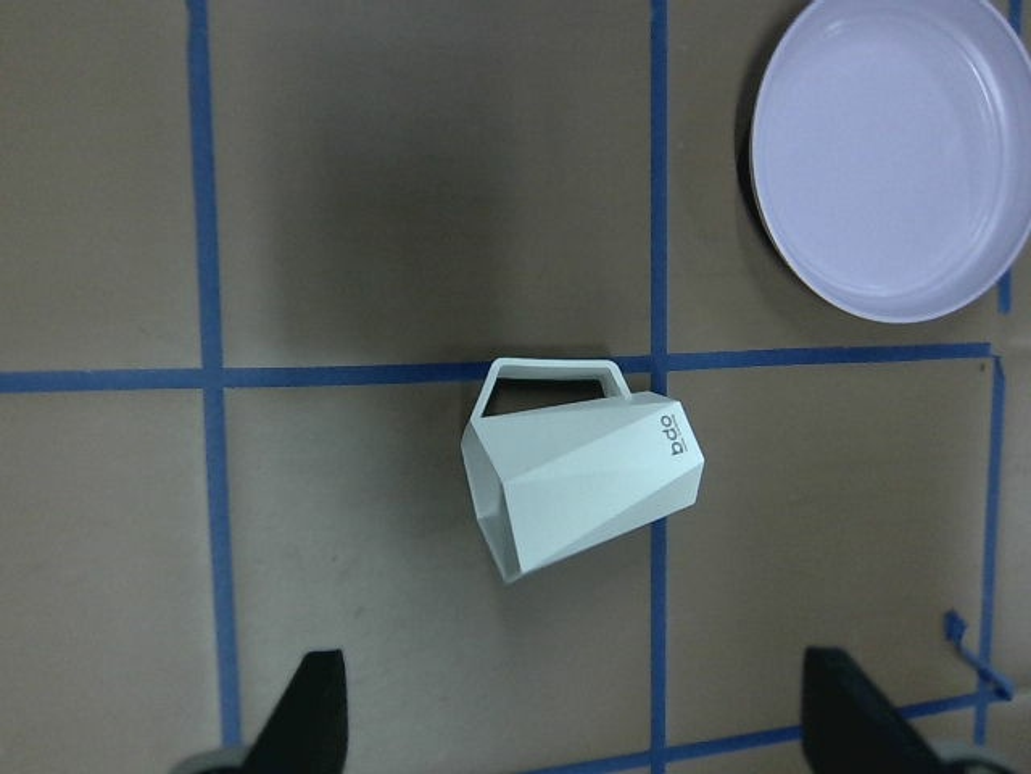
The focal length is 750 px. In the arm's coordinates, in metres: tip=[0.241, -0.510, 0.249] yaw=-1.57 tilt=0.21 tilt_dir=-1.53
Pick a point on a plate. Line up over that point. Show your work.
Plate: at (894, 152)
Where the gripper would land: (444, 452)
Offset right in the picture ≈ 0.275 m
Offset up in the picture ≈ 0.170 m
Picture right, in the arm's axes = (cos(yaw), sin(yaw)) = (cos(-1.57), sin(-1.57)) = (0.001, -1.000)
Picture up, in the arm's axes = (-sin(yaw), cos(yaw)) = (1.000, 0.001)
Move = offset right * picture right + offset up * picture up = 0.275 * (0.001, -1.000) + 0.170 * (1.000, 0.001) = (0.170, -0.275) m
Target = tip + move = (0.241, -0.510) + (0.170, -0.275) = (0.411, -0.785) m
Length of the move = sqrt(0.170^2 + (-0.275)^2) = 0.323 m
Lined up before moving (within 0.02 m)? 0.323 >= 0.02, so no
